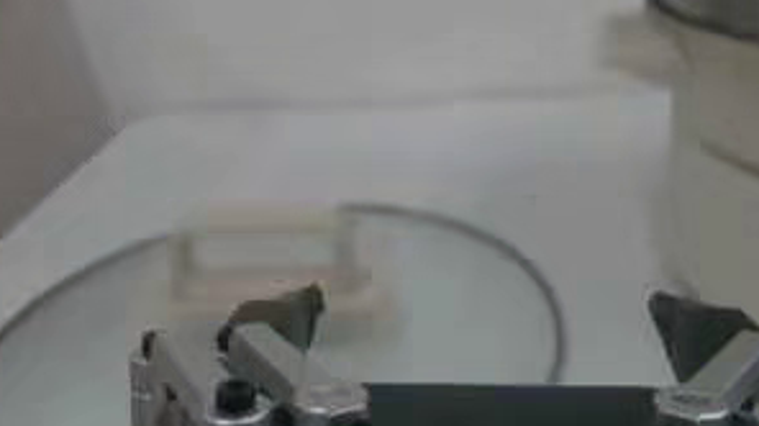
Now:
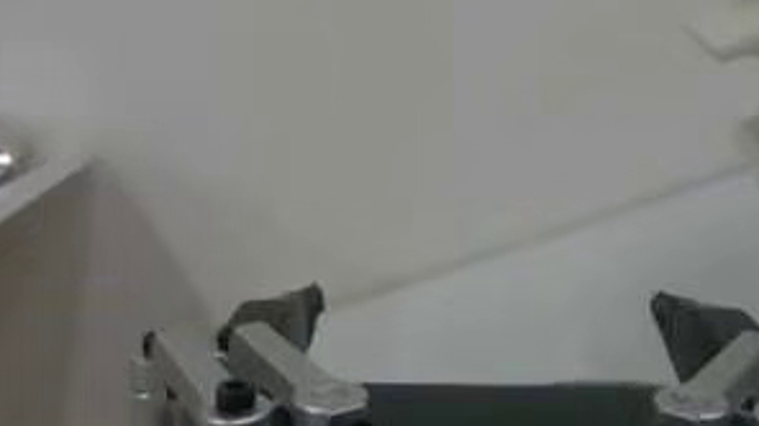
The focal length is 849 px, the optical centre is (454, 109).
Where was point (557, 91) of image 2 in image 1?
out of view
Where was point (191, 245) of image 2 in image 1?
[94, 15]
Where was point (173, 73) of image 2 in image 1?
out of view
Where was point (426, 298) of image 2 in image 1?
[301, 123]
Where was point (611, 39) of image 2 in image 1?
out of view
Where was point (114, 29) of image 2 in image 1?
out of view
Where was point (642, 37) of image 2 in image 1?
out of view
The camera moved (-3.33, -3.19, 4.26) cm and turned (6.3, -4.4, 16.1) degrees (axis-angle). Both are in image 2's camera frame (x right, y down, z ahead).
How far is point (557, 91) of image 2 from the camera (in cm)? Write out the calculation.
Same point in image 1: out of view, so can't triangulate
Depth by eye ≈ 66.8 cm
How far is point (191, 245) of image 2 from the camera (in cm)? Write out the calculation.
Same point in image 1: (94, 15)
Lens distortion: small
Without the rotation = (94, 15) rotated by (-6.3, 4.4, -16.1) degrees = (169, 200)
Disparity in y = 200 − 245 = -45 px
Pixels from centre = 200 − 109 = 91 px
Depth = (focal length × move down − pixels from centre × move ahead) ÷ disparity = (849 × (-3.19) − 91 × 4.26) ÷ (-45) = (-2708.31 − 387.66) ÷ (-45) = -3095.97 ÷ (-45) = 68.8 cm
